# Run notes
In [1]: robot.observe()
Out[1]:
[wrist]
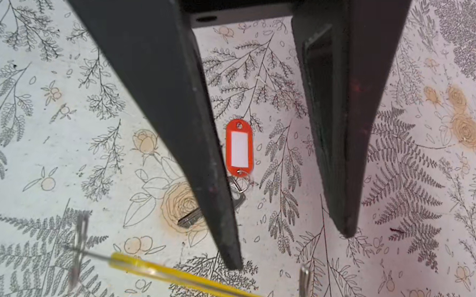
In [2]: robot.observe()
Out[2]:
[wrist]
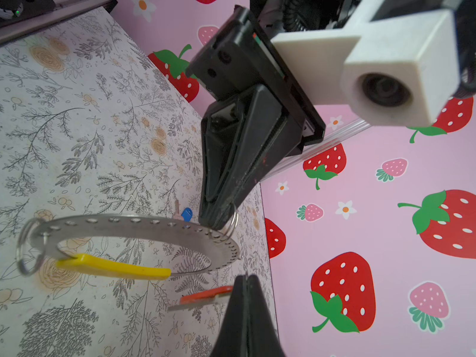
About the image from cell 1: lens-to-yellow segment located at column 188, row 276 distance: 10.2 in
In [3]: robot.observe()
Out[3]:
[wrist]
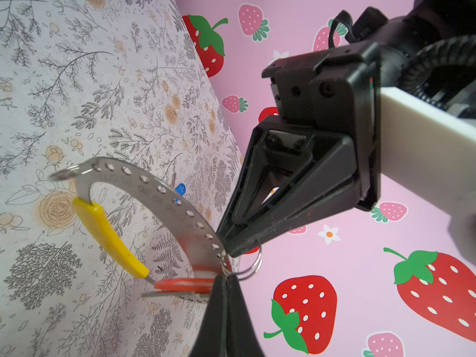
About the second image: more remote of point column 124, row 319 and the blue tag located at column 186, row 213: the blue tag located at column 186, row 213
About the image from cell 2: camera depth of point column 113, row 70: 16.5 in
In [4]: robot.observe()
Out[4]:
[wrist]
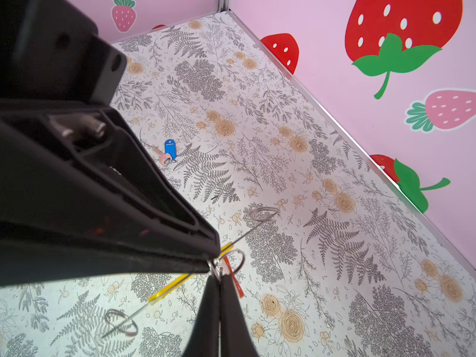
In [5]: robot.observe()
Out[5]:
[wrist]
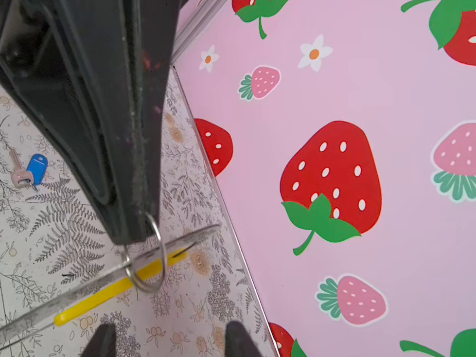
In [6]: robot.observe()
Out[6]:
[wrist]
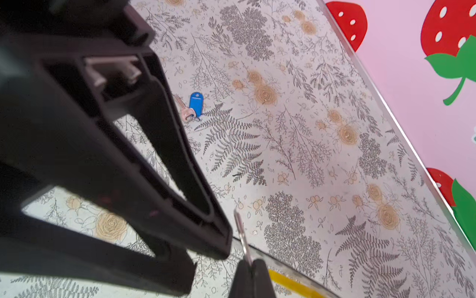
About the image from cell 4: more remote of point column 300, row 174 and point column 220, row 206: point column 300, row 174
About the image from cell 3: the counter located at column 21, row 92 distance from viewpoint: 7.5 in
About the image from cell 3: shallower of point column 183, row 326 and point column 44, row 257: point column 44, row 257
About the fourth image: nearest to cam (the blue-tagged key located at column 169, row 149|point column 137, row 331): point column 137, row 331
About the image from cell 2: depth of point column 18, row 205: 8.9 in
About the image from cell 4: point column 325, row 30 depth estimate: 18.3 in
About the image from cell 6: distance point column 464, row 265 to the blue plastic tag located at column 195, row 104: 20.4 in
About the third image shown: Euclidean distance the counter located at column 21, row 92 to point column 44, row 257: 6.3 in
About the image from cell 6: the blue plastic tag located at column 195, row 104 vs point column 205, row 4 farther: point column 205, row 4
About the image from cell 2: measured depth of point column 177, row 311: 12.8 in
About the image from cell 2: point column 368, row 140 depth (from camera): 28.6 in
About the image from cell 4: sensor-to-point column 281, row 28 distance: 21.6 in
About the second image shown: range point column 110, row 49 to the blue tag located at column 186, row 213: 14.5 in
